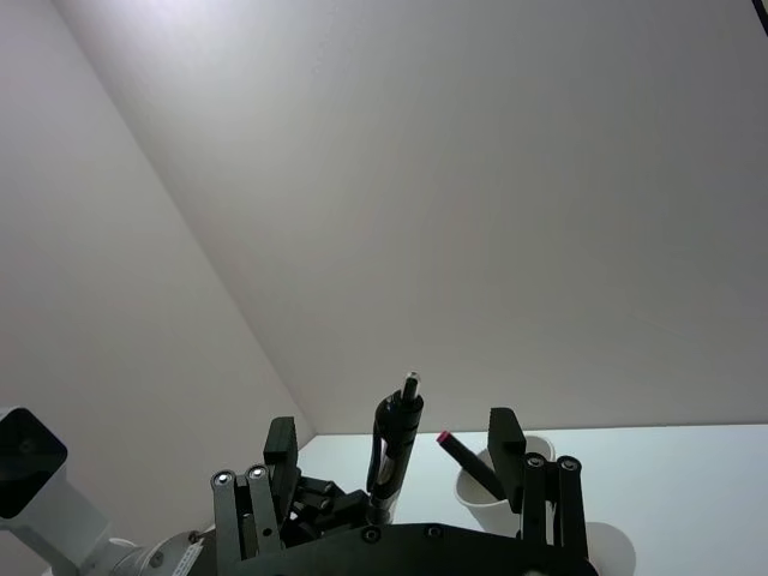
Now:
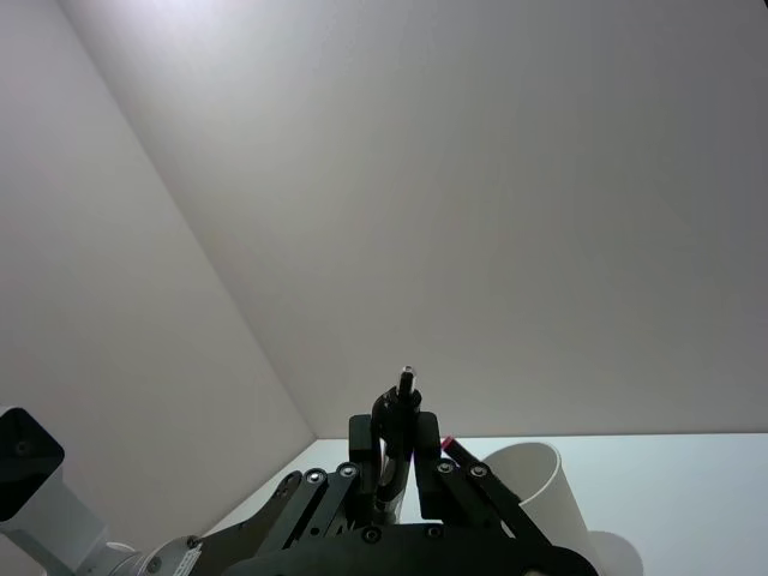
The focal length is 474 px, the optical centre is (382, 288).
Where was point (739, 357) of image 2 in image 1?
[731, 350]
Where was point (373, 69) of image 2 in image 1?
[368, 67]
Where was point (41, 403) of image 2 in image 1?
[42, 402]
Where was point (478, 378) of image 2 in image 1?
[475, 373]
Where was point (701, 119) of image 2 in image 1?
[691, 117]
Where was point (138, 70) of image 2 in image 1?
[134, 69]
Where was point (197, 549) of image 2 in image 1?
[199, 543]
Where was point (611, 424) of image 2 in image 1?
[606, 417]
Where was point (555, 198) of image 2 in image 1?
[549, 195]
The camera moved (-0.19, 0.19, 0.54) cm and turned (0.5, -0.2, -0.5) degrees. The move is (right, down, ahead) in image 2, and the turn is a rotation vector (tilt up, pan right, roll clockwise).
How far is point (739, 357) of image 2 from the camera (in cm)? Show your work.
Same point in image 1: (731, 350)
Lens distortion: small
Without the rotation = (731, 350) rotated by (-0.5, 0.2, 0.5) degrees = (733, 357)
Parallax in x = 733 − 739 = -6 px, too small to triangulate
Estimated depth ≈ 41.9 cm
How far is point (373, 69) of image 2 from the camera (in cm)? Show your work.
Same point in image 1: (368, 67)
Lens distortion: small
Without the rotation = (368, 67) rotated by (-0.5, 0.2, 0.5) degrees = (372, 72)
Parallax in y = 72 − 69 = 3 px, too small to triangulate
Estimated depth ≈ 52.9 cm
